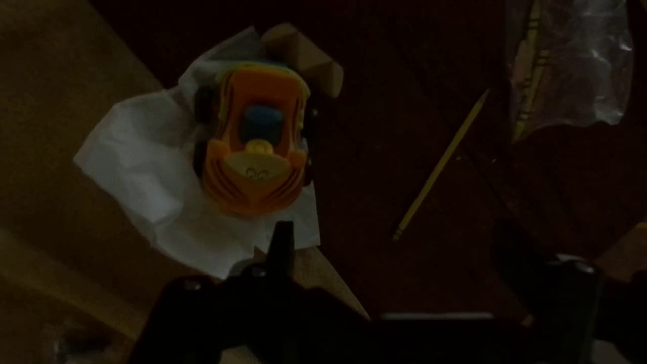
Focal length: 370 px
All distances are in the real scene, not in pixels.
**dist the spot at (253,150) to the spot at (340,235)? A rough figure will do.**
15 centimetres.

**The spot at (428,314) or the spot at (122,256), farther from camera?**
The spot at (428,314).

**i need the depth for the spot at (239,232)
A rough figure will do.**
32 centimetres.

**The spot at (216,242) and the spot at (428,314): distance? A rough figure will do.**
25 centimetres.

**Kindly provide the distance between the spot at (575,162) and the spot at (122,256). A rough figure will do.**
46 centimetres.

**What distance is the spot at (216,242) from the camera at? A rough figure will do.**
32 centimetres.

